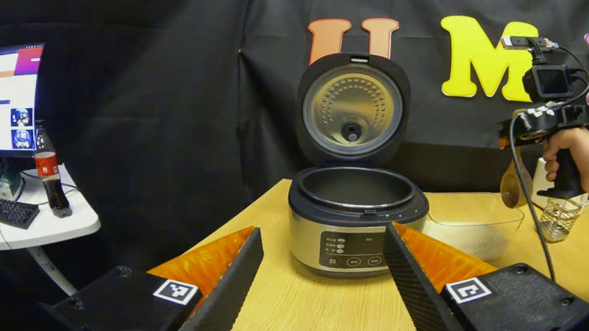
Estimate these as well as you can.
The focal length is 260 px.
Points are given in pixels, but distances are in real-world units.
I'd like to know the distance between the spot at pixel x=366, y=106 and the spot at pixel x=389, y=289. Round it.
Answer: 36 cm
Which one is more distant from the lens: the spot at pixel x=389, y=289 or the spot at pixel x=285, y=268?
Answer: The spot at pixel x=285, y=268
What's the range from the camera to the spot at pixel x=535, y=178? Round it.
Answer: 48 cm
What's the z-distance of the spot at pixel x=197, y=51 from the camera? Round it.
Answer: 73 cm
Need depth of the spot at pixel x=319, y=74 from the camera. Round it.
Answer: 40 cm
How far does the camera sit from the spot at pixel x=117, y=141? Round it.
Answer: 64 cm
Give me the depth of the spot at pixel x=366, y=106. Round it.
Answer: 43 cm
Based on this photo, what's the distance between the spot at pixel x=319, y=74 and the spot at pixel x=197, y=51? Round it.
Answer: 57 cm
